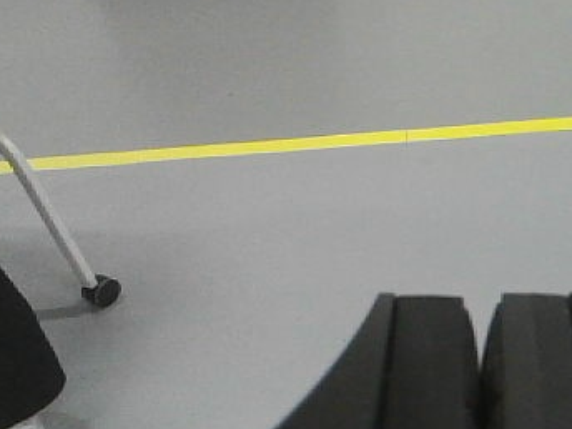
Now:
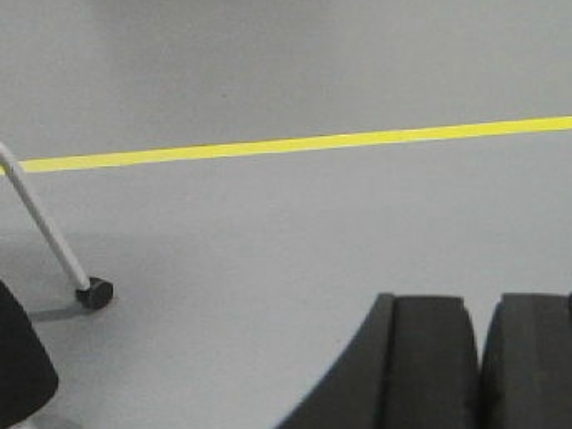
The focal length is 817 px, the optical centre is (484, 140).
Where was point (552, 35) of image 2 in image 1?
[559, 35]
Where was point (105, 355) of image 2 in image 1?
[111, 352]
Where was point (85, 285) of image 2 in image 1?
[92, 282]
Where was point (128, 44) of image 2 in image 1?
[136, 42]
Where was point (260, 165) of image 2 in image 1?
[266, 164]
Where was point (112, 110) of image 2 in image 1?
[119, 109]
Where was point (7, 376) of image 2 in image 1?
[13, 372]
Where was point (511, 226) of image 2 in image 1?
[516, 226]
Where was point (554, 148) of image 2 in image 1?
[560, 148]
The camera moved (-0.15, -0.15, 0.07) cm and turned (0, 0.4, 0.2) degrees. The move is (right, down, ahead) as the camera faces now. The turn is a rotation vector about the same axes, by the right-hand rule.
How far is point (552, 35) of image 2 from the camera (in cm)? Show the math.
In image 1: (559, 35)
Lens distortion: small
Corrected for the turn = (559, 35) rotated by (0, -0.4, -0.2) degrees = (553, 35)
Disparity in x = 553 - 552 = 1 px, too small to triangulate
Estimated depth ≈ 227.8 cm
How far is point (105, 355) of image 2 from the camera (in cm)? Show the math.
In image 1: (111, 352)
Lens distortion: small
Corrected for the turn = (111, 352) rotated by (0, -0.4, -0.2) degrees = (105, 354)
Disparity in y = 354 - 355 = -1 px, too small to triangulate
Estimated depth ≈ 133.5 cm
